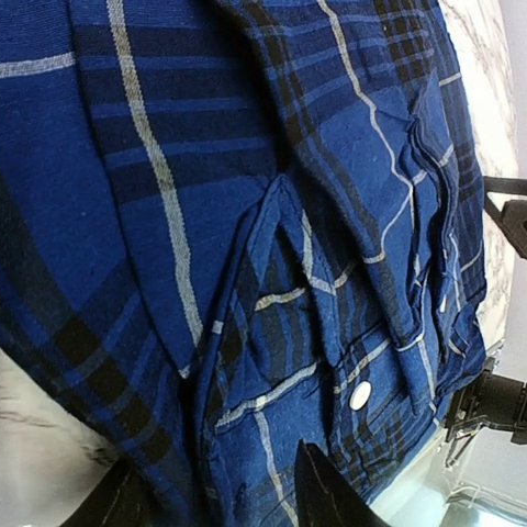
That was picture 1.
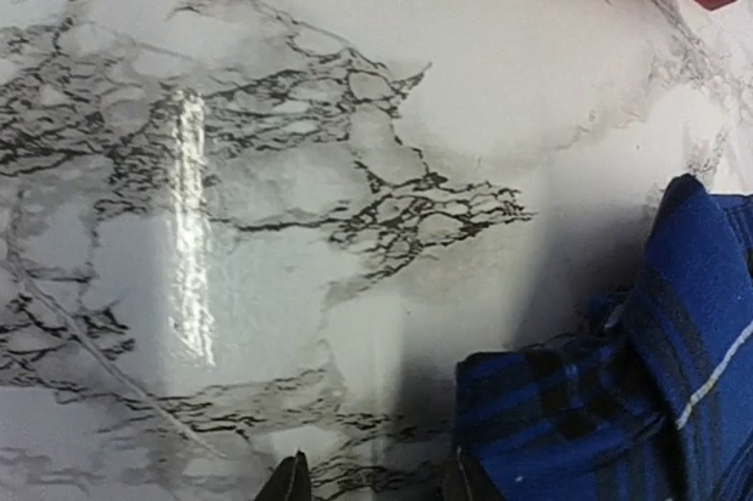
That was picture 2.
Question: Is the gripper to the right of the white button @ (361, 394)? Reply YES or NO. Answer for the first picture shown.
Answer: NO

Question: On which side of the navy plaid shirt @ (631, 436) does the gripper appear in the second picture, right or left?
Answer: Left

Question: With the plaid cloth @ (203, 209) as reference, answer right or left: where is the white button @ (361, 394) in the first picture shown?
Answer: Right

